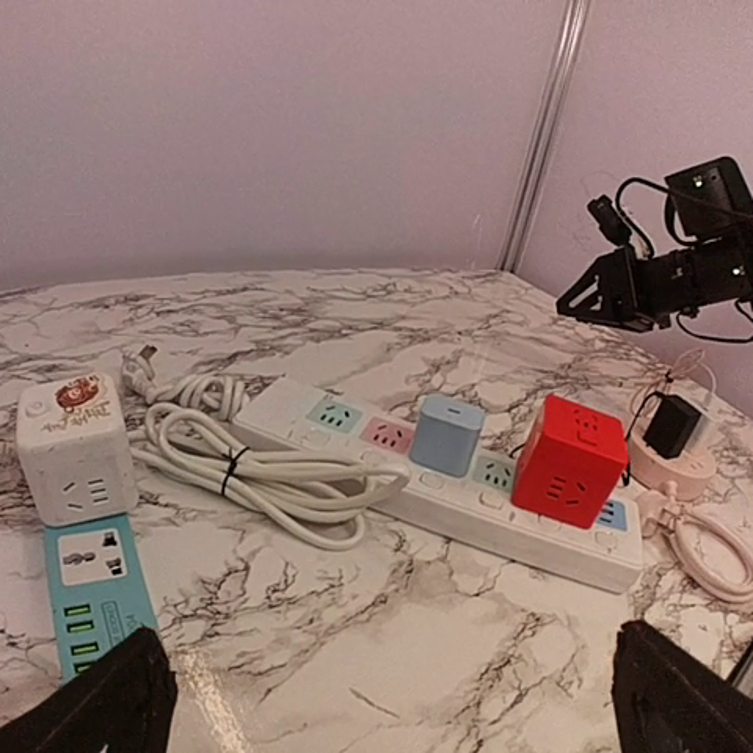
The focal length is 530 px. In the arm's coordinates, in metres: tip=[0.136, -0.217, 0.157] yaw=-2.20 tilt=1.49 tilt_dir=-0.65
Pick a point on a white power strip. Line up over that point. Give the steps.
White power strip: at (468, 509)
Going straight down, the gripper lands: below the picture
Error right in the picture: about 0.078 m
Error up in the picture: about 0.193 m
Picture right, in the arm's axes = (cos(yaw), sin(yaw)) = (cos(-2.20), sin(-2.20)) = (-0.589, -0.808)
Picture up, in the arm's axes = (-sin(yaw), cos(yaw)) = (0.808, -0.589)
Move = error right * picture right + error up * picture up = 0.078 * (-0.589, -0.808) + 0.193 * (0.808, -0.589) = (0.110, -0.177) m
New position = tip + move = (0.136, -0.217) + (0.110, -0.177) = (0.246, -0.394) m
Length of the move = sqrt(0.110^2 + (-0.177)^2) = 0.208 m
Already lined up (within 0.02 m)? 0.208 >= 0.02, so no
